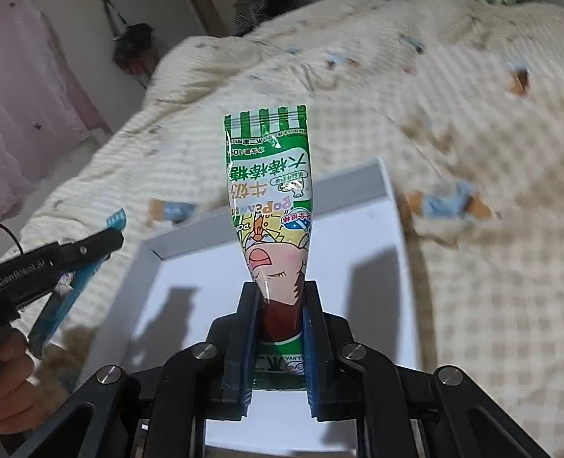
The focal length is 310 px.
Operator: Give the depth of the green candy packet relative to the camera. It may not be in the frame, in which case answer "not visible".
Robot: 123 millimetres
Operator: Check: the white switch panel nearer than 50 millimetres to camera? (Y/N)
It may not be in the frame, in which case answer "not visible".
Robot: not visible
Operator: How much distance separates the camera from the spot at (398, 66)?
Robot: 488 millimetres
